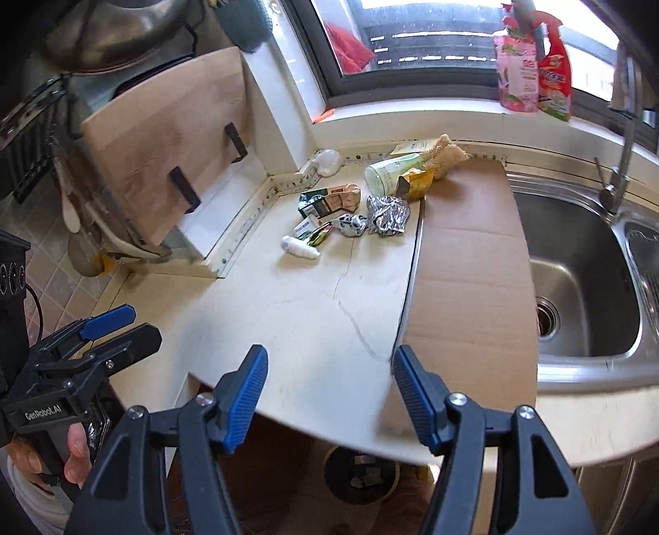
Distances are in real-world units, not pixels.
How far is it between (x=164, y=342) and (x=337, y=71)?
2.498 feet

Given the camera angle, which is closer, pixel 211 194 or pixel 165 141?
pixel 165 141

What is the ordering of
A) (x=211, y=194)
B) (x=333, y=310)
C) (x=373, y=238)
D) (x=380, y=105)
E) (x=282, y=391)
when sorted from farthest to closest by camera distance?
(x=380, y=105) > (x=211, y=194) > (x=373, y=238) > (x=333, y=310) > (x=282, y=391)

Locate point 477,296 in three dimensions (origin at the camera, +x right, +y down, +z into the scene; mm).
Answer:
(176, 16, 266)

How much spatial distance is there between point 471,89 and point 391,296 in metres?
0.542

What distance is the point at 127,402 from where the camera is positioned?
1.138ft

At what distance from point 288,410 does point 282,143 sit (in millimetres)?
493

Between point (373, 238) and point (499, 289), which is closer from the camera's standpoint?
point (499, 289)

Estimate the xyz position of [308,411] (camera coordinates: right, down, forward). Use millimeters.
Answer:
(-25, 146, 260)

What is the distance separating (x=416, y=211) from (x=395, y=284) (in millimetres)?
149

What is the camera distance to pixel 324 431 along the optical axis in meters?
0.242

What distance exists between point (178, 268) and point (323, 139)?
1.485 ft

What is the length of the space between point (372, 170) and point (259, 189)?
0.273m

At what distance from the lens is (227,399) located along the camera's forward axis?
76 mm

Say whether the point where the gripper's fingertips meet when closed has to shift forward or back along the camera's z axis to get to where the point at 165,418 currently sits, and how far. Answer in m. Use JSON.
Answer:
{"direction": "back", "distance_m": 0.065}

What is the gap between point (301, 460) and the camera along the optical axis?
0.785 metres

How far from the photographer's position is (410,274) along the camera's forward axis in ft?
1.063

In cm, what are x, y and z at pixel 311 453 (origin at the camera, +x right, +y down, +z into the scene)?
(-7.2, 68.5, 84.5)

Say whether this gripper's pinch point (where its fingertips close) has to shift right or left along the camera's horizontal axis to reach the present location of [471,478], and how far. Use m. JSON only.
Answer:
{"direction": "right", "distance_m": 0.034}

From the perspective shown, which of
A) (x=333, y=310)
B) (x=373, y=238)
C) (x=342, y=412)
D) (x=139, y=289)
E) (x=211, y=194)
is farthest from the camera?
(x=139, y=289)

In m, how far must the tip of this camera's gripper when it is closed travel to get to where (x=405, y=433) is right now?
0.162

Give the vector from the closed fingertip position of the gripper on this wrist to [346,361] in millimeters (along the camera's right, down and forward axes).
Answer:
(18, 55, 155)

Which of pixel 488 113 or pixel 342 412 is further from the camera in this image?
pixel 488 113

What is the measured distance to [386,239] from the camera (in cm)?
37.6

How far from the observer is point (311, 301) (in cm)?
35.1

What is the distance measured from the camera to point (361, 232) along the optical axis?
1.266 feet

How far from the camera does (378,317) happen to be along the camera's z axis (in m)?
0.304
